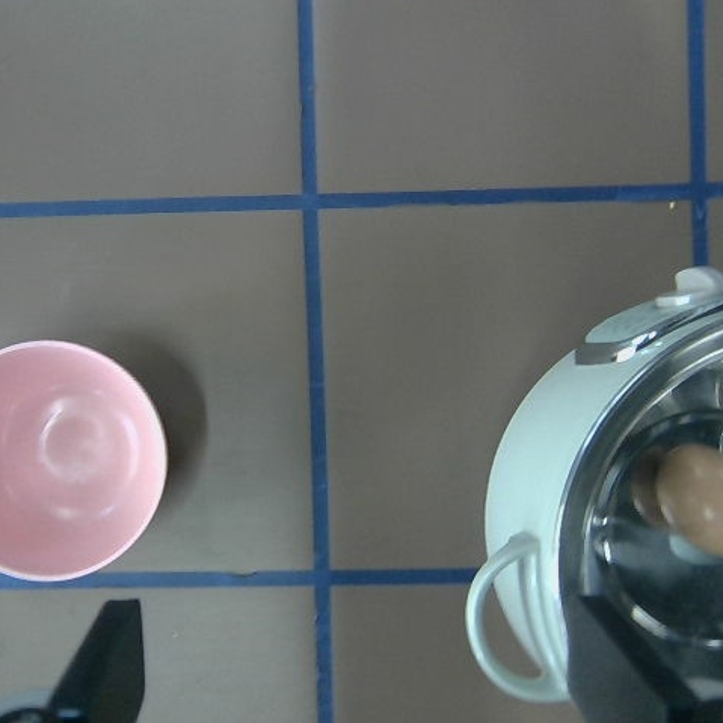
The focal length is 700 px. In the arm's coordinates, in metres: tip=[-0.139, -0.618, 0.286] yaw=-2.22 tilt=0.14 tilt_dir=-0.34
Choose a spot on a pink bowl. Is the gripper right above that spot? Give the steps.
Pink bowl: pixel (46, 450)
Where the gripper would land: (336, 467)
Error right in the picture ≈ -0.182 m
Error up in the picture ≈ 0.012 m
Picture right, in the arm's axes = (cos(yaw), sin(yaw)) = (cos(-2.22), sin(-2.22)) = (-0.605, -0.797)
Picture up, in the arm's axes = (-sin(yaw), cos(yaw)) = (0.797, -0.605)
Move = error right × picture right + error up × picture up = -0.182 × (-0.605, -0.797) + 0.012 × (0.797, -0.605) = (0.120, 0.138) m
Goal = tip + move = (-0.139, -0.618) + (0.120, 0.138) = (-0.019, -0.480) m
Length of the move = √(0.120² + 0.138²) = 0.183 m
Lined up (within 0.02 m)? 0.183 ≥ 0.02, so no
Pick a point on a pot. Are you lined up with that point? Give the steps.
Pot: pixel (630, 568)
Where the gripper would land: (336, 467)
Error right in the picture ≈ 0.159 m
Error up in the picture ≈ -0.050 m
Picture right, in the arm's axes = (cos(yaw), sin(yaw)) = (cos(-2.22), sin(-2.22)) = (-0.605, -0.797)
Picture up, in the arm's axes = (-sin(yaw), cos(yaw)) = (0.797, -0.605)
Move = error right × picture right + error up × picture up = 0.159 × (-0.605, -0.797) + (-0.050) × (0.797, -0.605) = (-0.136, -0.096) m
Goal = tip + move = (-0.139, -0.618) + (-0.136, -0.096) = (-0.275, -0.714) m
Length of the move = √((-0.136)² + (-0.096)²) = 0.166 m
Lined up (within 0.02 m)? 0.166 ≥ 0.02, so no
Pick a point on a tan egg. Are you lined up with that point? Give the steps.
Tan egg: pixel (704, 492)
Where the gripper would land: (336, 467)
Error right in the picture ≈ 0.186 m
Error up in the picture ≈ -0.004 m
Picture right, in the arm's axes = (cos(yaw), sin(yaw)) = (cos(-2.22), sin(-2.22)) = (-0.605, -0.797)
Picture up, in the arm's axes = (-sin(yaw), cos(yaw)) = (0.797, -0.605)
Move = error right × picture right + error up × picture up = 0.186 × (-0.605, -0.797) + (-0.004) × (0.797, -0.605) = (-0.116, -0.146) m
Goal = tip + move = (-0.139, -0.618) + (-0.116, -0.146) = (-0.255, -0.764) m
Length of the move = √((-0.116)² + (-0.146)²) = 0.186 m
Lined up (within 0.02 m)? 0.186 ≥ 0.02, so no
